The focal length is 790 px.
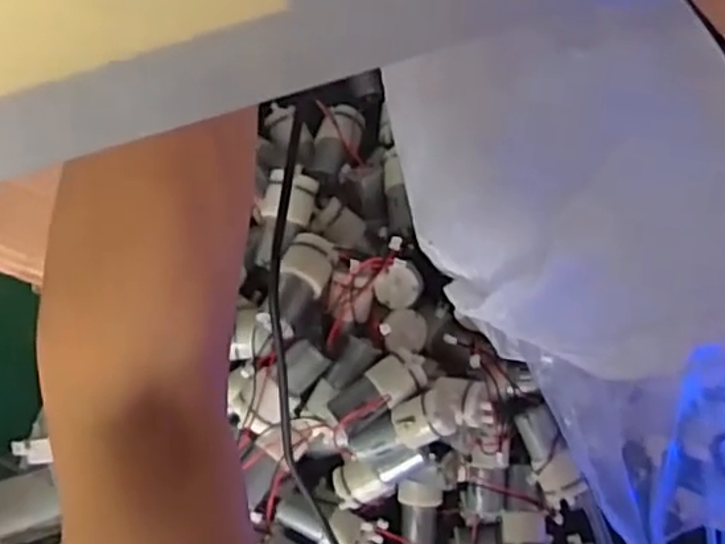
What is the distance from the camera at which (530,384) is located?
1.580ft

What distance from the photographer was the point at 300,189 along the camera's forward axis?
1.662 feet

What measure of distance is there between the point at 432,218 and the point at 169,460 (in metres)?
0.210

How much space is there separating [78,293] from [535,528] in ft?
1.061

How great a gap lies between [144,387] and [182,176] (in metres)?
0.075

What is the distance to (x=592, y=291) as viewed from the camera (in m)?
0.367

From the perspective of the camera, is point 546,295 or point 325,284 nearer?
point 546,295

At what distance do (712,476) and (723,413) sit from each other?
0.138 feet

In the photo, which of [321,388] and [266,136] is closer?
[321,388]

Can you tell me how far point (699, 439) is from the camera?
1.610ft

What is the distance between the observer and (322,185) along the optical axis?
1.767ft

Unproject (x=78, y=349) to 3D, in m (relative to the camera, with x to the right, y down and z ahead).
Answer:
(-0.098, 0.027, 0.282)

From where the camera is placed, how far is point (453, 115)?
400mm

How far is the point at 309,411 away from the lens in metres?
0.473

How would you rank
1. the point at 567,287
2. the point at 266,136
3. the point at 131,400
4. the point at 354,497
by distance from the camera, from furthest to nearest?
the point at 266,136
the point at 354,497
the point at 567,287
the point at 131,400

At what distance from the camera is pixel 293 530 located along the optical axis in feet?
1.562

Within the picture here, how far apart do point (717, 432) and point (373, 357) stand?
0.232 meters

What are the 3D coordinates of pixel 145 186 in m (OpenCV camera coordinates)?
(-0.073, -0.029, 0.280)

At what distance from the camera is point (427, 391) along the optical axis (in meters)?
0.453

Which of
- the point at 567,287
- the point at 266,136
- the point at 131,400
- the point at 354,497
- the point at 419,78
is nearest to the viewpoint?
the point at 131,400

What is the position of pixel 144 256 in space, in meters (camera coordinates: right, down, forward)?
(-0.075, -0.005, 0.284)

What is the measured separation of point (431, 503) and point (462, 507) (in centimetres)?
2.3
